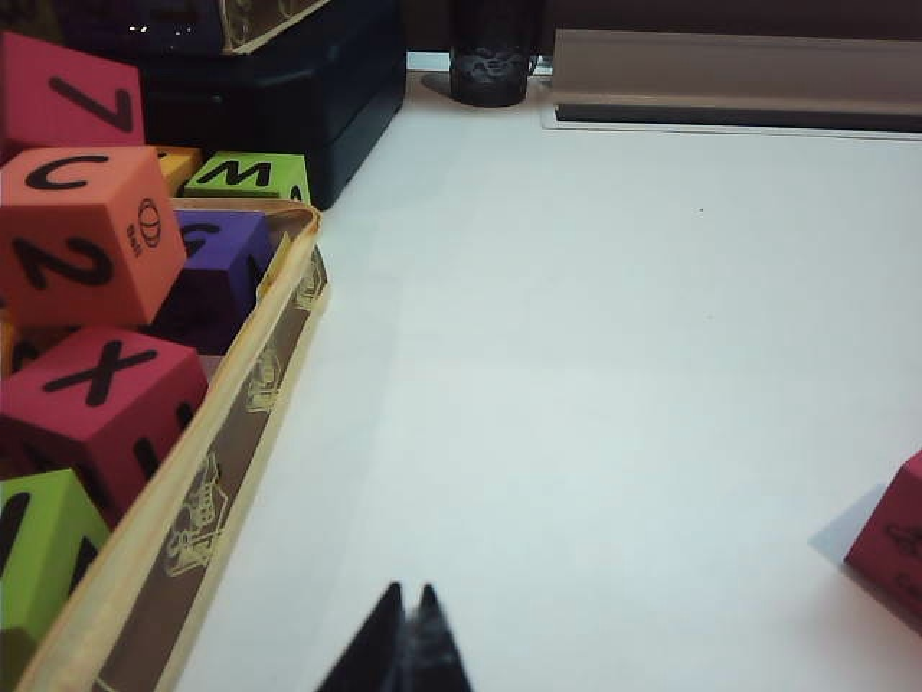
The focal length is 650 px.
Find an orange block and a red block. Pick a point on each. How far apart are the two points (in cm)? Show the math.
Orange block: at (91, 238), depth ~ 22.8 cm
Red block: at (104, 404), depth ~ 21.4 cm
Difference in the image plane ~ 5.8 cm
Depth difference = 22.8 - 21.4 = 1.4 cm
Distance = sqrt(difference in the image plane**2 + depth difference**2) = sqrt(5.8**2 + 1.4**2) = 6.0 cm
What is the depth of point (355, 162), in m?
0.477
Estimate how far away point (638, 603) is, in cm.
22.2
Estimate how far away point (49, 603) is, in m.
0.167
